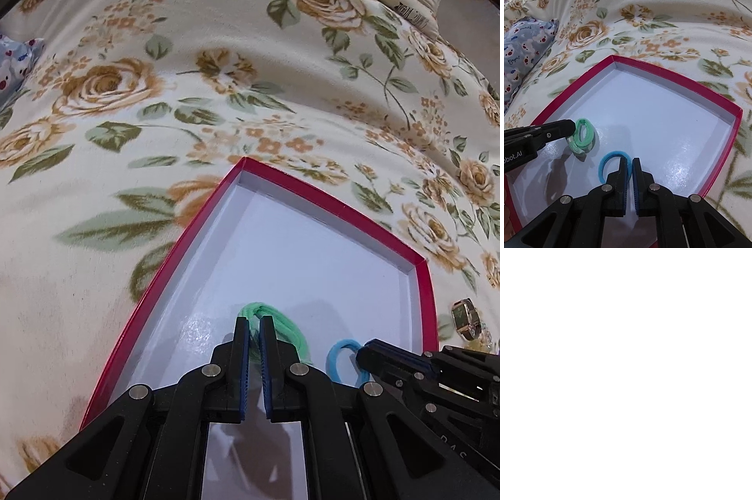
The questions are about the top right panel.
Which is farther from the spot the photo was taken from, the shallow red box located at x=738, y=119 or point x=593, y=75?

Point x=593, y=75.

Quick one: point x=693, y=64 nearer the lens than point x=675, y=121?

No.

Compare point x=647, y=67 with point x=644, y=184: which one is closer to the camera?

Point x=644, y=184.

